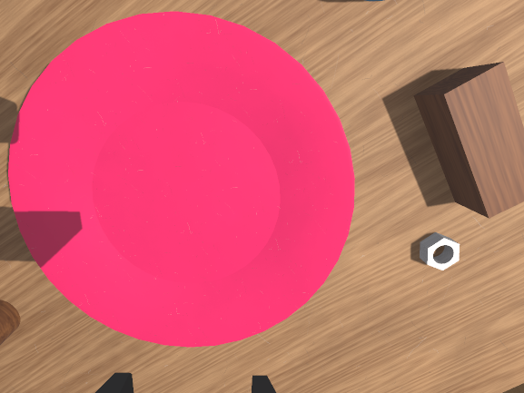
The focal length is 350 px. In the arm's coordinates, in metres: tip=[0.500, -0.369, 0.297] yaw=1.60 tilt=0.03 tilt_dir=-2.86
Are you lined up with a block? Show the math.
Block: pixel (479, 139)
Where the gripper would land: (227, 194)
Offset right in the picture ~ 0.167 m
Offset up in the picture ~ 0.052 m
Picture right, in the arm's axes = (cos(yaw), sin(yaw)) = (cos(1.60), sin(1.60)) = (-0.029, 1.000)
Picture up, in the arm's axes = (-sin(yaw), cos(yaw)) = (-1.000, -0.029)
Move = offset right * picture right + offset up * picture up = 0.167 * (-0.029, 1.000) + 0.052 * (-1.000, -0.029) = (-0.057, 0.165) m
Target = tip + move = (0.500, -0.369) + (-0.057, 0.165) = (0.443, -0.204) m
Distance to move = sqrt((-0.057)**2 + 0.165**2) = 0.175 m
Lined up (within 0.02 m)? 0.175 >= 0.02, so no
